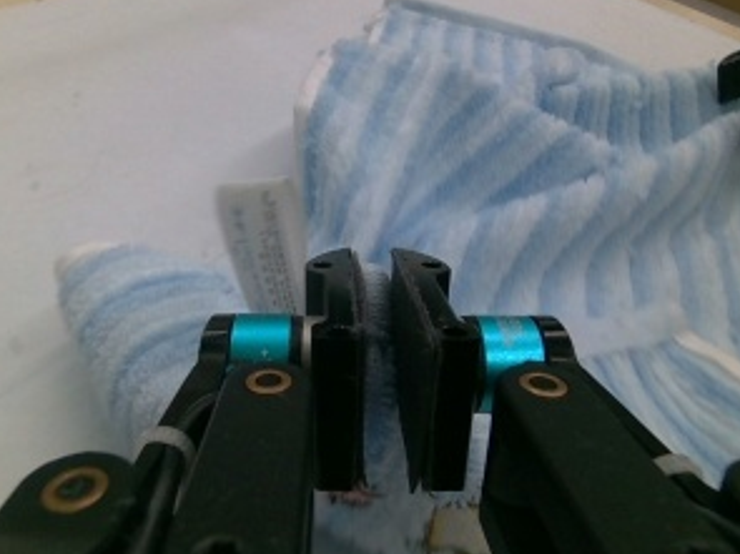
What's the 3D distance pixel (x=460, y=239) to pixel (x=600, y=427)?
14.6 cm
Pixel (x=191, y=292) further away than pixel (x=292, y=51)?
no
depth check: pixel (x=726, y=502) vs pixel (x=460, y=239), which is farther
pixel (x=460, y=239)
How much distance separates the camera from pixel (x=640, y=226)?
24.4 cm
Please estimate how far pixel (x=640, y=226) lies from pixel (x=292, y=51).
19.7 cm
